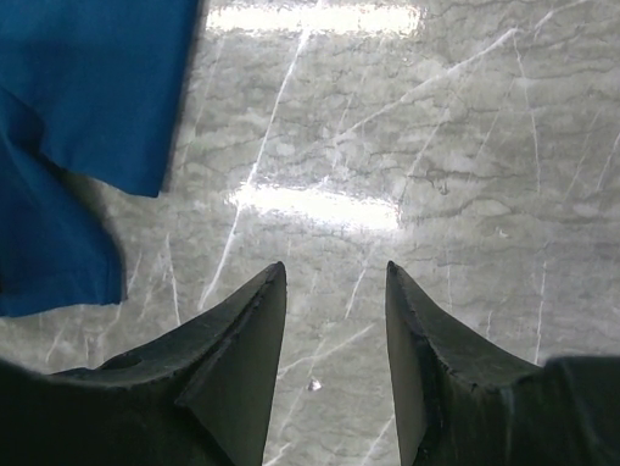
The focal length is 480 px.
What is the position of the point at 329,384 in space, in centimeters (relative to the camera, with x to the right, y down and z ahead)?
(1.1, 8.5, 27.3)

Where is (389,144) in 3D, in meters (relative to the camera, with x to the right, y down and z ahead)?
(0.037, -0.041, 0.221)

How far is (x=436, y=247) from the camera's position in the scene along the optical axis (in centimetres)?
22.6

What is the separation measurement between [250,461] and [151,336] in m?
0.232

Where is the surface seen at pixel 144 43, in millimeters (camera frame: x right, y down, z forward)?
(-87, -100, 255)

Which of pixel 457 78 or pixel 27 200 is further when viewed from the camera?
pixel 27 200

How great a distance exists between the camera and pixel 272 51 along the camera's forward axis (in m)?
0.232

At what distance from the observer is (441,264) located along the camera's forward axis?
0.745 feet

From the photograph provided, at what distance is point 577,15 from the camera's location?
176 mm

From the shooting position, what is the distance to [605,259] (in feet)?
0.644

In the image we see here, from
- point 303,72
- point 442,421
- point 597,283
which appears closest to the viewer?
point 442,421

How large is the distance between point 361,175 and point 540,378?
7.87 inches

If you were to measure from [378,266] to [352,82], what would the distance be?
0.091m

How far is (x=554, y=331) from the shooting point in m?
0.214

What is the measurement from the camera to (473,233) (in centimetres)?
21.7

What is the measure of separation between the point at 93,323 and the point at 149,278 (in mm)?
66

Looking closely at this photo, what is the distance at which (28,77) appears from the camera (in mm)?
284

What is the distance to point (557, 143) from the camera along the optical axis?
0.192 meters

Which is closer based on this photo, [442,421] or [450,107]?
[442,421]

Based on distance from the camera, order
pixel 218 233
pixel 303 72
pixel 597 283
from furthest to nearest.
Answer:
pixel 218 233 → pixel 303 72 → pixel 597 283

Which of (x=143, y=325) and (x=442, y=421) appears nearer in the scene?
(x=442, y=421)

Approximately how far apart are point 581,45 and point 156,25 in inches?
7.97

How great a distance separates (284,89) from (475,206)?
10.8cm
